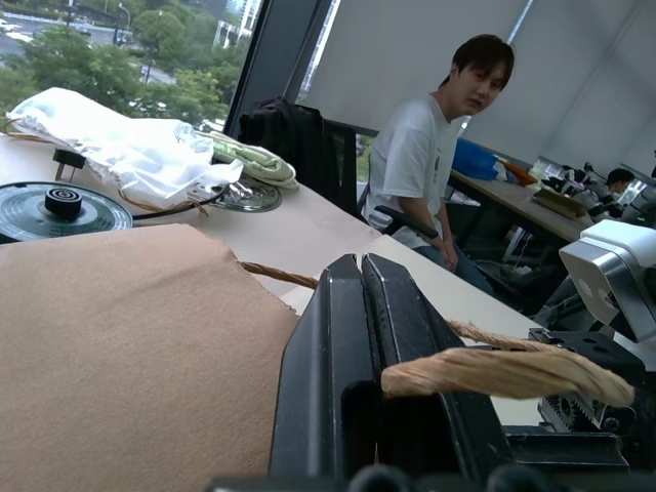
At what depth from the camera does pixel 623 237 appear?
0.167 m

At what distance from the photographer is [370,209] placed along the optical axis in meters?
1.251

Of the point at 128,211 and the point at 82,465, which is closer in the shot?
the point at 82,465

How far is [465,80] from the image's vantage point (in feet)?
3.655

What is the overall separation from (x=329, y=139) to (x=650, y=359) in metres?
0.907

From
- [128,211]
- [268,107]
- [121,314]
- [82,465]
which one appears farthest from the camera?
[268,107]

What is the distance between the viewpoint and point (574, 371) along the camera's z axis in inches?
2.71

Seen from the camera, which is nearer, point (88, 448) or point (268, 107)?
point (88, 448)

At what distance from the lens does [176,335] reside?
0.108 m

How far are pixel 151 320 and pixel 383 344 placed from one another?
0.246 feet

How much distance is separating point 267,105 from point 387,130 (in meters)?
0.419

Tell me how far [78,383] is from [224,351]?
0.115ft

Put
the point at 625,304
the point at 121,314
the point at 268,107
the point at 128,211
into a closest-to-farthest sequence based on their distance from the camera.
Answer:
the point at 121,314 → the point at 625,304 → the point at 128,211 → the point at 268,107

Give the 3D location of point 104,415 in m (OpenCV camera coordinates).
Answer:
(-0.050, 0.038, 0.091)

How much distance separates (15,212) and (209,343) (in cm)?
29.7

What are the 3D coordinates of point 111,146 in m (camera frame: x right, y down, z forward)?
(-0.242, -0.116, 0.452)

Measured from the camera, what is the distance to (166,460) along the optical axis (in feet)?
0.274

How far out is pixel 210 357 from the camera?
103 millimetres

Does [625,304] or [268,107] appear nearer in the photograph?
[625,304]

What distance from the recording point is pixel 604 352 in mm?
169

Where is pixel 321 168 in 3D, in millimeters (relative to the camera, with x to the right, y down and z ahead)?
(-12, -193, 980)

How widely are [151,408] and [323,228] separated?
21.51 inches

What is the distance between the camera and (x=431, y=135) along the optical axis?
3.771ft
